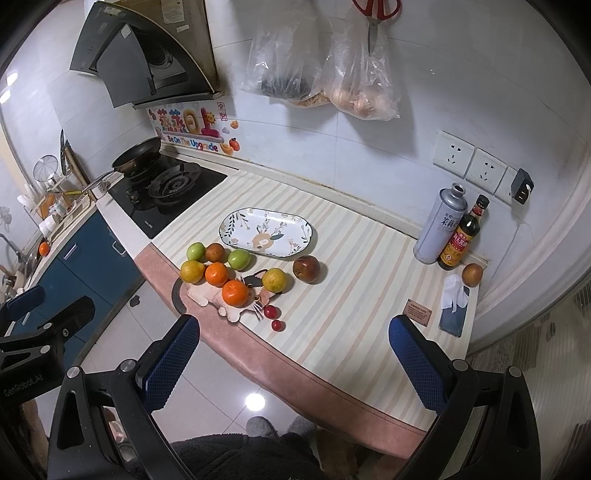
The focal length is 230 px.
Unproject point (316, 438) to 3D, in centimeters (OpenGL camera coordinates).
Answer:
(10.5, -88.5, -81.4)

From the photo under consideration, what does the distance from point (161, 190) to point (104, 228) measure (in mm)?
634

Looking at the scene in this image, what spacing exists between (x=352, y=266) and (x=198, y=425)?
3.971ft

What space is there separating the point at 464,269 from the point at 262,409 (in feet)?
3.73

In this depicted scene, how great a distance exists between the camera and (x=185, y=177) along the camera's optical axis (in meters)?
0.87

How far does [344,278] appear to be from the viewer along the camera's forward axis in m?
0.57

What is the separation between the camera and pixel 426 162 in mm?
467

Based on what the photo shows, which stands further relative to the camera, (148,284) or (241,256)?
(148,284)

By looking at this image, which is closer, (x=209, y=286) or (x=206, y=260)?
(x=209, y=286)

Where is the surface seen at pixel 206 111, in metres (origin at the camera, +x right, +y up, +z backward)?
(-0.364, 0.579, -0.768)

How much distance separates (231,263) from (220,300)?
0.333 ft

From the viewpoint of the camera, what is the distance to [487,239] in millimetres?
470

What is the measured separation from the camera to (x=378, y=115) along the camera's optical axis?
37.7 cm

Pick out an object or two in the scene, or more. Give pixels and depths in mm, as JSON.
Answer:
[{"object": "red apple", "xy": [306, 268], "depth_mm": 533}, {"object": "orange", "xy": [235, 292], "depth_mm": 514}, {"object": "empty oval floral plate", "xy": [267, 232], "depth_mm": 674}, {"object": "phone", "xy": [452, 319], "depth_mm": 465}, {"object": "card", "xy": [417, 312], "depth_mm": 498}]

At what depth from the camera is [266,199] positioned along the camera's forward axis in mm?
778

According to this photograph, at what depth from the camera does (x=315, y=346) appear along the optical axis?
0.47 meters

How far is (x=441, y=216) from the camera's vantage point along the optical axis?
454 millimetres

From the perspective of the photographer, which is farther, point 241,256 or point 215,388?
point 215,388
